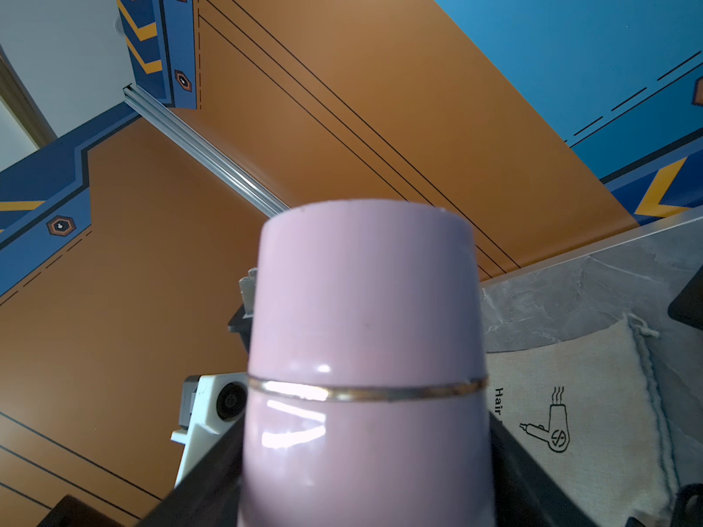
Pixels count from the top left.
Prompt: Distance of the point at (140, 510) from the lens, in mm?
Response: 598

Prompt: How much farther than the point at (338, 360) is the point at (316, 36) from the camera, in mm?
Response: 399

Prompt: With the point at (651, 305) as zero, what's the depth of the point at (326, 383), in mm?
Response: -264

